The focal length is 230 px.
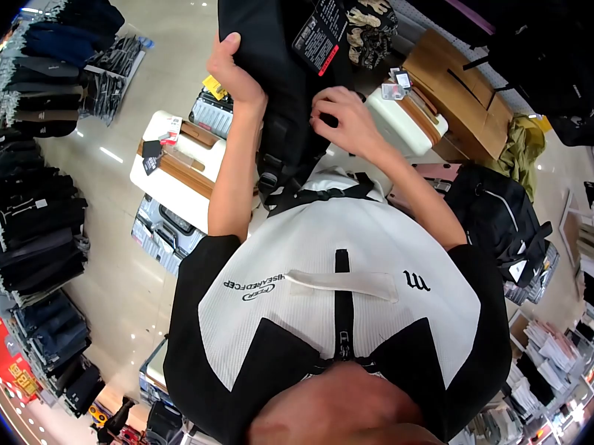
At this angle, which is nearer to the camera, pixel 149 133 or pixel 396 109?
pixel 149 133

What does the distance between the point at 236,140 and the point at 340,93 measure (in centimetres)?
17.6

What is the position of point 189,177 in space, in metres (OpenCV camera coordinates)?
(-0.371, -0.158, 0.720)

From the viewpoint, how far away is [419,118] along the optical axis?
0.817m

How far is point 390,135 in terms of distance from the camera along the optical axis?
0.973 meters

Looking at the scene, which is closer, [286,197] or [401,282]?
[401,282]

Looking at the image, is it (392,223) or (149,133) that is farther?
(149,133)

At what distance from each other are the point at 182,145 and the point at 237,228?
1.745 ft

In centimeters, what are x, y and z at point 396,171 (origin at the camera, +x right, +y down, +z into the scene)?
(15.5, -8.0, 32.7)

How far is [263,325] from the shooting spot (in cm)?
17.9

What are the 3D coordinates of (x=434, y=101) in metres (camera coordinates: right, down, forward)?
(0.635, -0.565, 0.809)

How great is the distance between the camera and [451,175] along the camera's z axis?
0.799m

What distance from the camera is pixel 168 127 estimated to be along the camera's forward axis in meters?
0.691

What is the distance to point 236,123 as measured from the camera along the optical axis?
271mm

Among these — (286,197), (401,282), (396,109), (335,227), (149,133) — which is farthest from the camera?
(396,109)

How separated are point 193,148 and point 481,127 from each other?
134.9 centimetres

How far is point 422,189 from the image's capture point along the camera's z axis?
31.8 cm

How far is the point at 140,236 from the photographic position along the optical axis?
92.7 centimetres

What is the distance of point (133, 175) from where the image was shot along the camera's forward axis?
2.553ft

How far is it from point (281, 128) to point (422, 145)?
31.57 inches

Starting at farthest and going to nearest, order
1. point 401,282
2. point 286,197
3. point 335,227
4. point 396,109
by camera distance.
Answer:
point 396,109 → point 286,197 → point 335,227 → point 401,282

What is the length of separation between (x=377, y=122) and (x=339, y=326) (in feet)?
3.385

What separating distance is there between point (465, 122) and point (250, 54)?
1.138 metres
